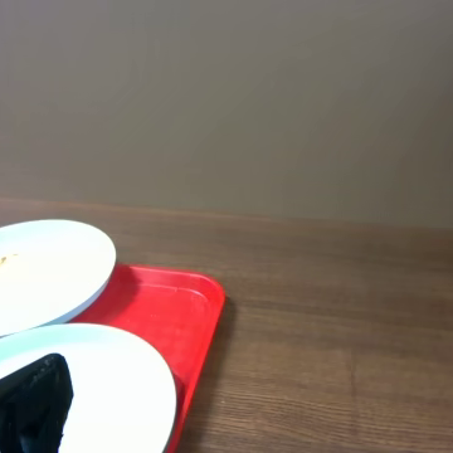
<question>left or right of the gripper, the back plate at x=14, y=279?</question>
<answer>left</answer>
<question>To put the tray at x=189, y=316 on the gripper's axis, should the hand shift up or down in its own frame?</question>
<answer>down</answer>
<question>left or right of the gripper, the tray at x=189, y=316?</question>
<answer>left</answer>
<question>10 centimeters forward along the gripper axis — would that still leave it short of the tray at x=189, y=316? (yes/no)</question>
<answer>Yes.</answer>
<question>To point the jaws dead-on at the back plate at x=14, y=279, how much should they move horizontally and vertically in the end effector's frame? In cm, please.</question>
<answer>26.2 left, 15.4 down</answer>
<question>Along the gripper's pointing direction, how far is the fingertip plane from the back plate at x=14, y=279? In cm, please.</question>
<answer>28.3</answer>
